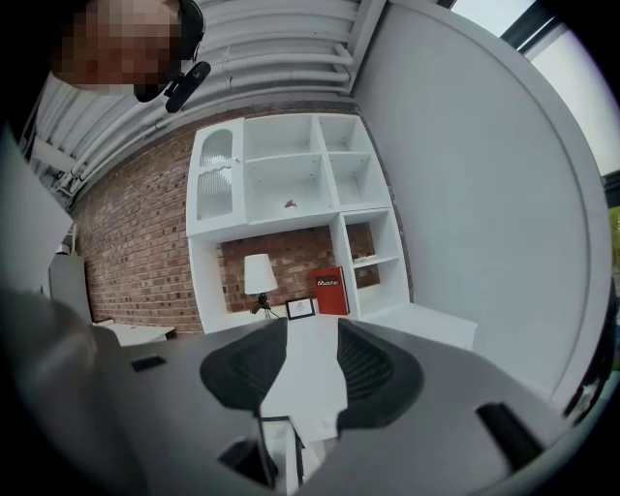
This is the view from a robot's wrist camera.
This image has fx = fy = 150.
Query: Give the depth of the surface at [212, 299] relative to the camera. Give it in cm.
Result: 64.7 centimetres
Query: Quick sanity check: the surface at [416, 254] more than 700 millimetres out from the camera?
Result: yes
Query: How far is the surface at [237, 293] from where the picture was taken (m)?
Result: 0.851 metres
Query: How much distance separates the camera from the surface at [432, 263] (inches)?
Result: 31.3 inches
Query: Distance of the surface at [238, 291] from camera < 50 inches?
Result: yes
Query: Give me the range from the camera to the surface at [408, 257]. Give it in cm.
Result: 101.6 centimetres
